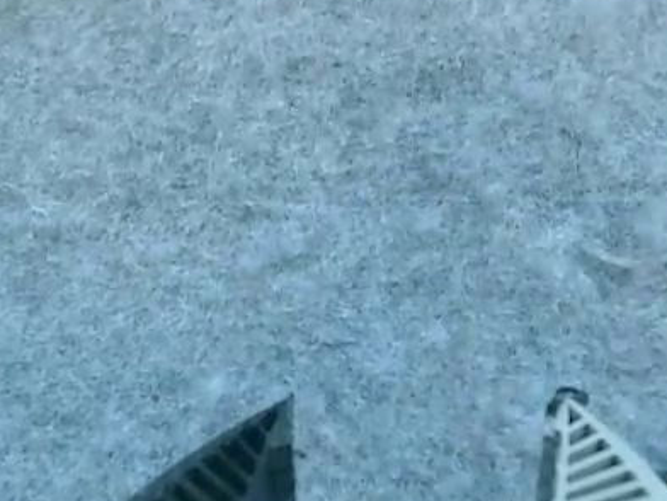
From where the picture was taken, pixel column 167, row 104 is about 21.5 centimetres away.
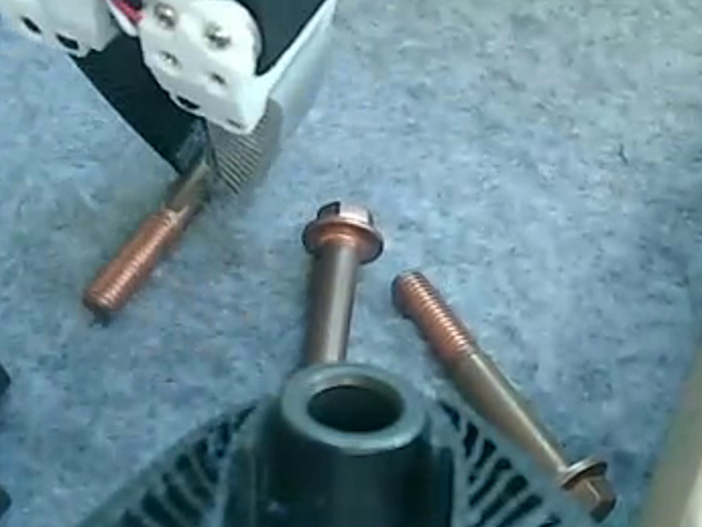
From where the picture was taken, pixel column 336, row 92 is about 28.1 centimetres away.
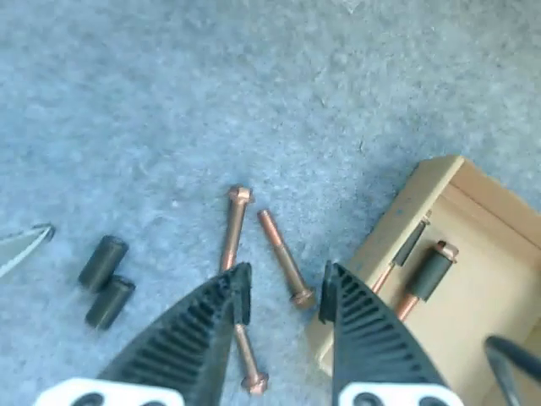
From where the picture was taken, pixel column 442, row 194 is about 27.6 centimetres away.
